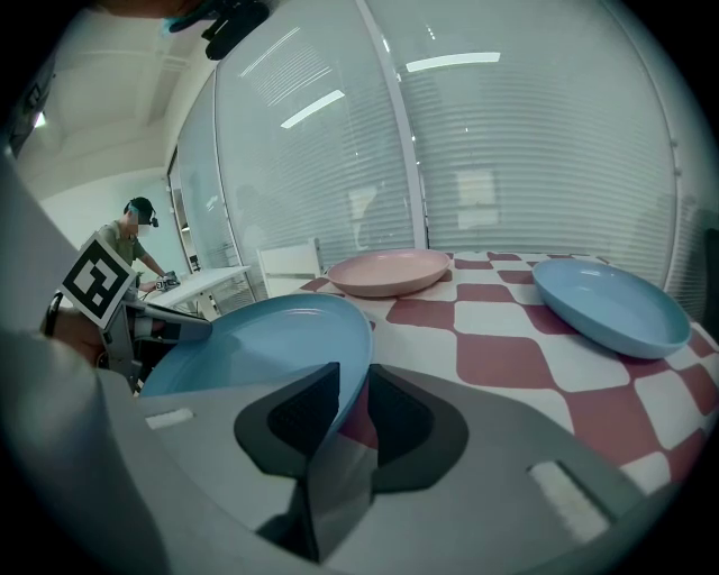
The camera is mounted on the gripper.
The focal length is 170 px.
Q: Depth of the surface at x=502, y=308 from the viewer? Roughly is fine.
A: 17 cm.
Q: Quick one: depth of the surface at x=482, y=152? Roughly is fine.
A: 31 cm.
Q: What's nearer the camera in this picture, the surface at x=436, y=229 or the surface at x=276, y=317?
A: The surface at x=276, y=317.
